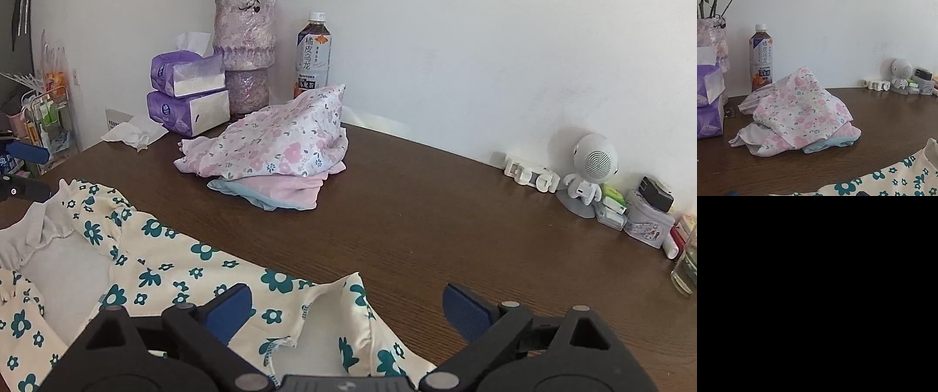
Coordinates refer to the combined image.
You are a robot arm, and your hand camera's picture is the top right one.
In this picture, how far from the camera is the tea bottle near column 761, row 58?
51.8 centimetres.

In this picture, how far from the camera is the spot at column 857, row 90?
70.1 centimetres.

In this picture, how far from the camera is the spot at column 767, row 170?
29.3 centimetres.

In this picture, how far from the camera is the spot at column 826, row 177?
29.2 centimetres.

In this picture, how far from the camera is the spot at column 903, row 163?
32.0 centimetres.

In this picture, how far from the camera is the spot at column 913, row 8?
71.9 centimetres.

